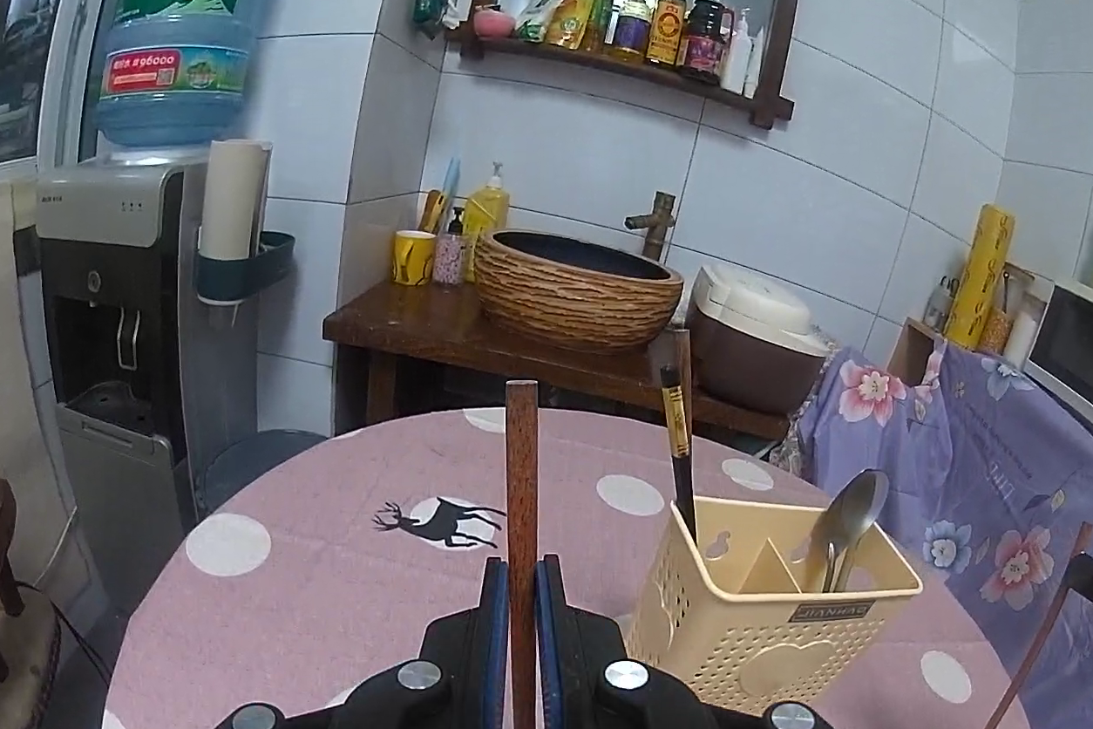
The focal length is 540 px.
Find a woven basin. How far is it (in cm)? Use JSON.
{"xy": [579, 288], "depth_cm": 78.7}
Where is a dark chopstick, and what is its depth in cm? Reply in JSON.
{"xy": [679, 445], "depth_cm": 23.3}
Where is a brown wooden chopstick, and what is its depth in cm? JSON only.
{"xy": [519, 497], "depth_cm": 11.0}
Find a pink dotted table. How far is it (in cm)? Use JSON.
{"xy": [313, 602], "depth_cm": 33.7}
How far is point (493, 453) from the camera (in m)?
0.551
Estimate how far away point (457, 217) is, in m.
1.036
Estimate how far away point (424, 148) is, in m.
1.068
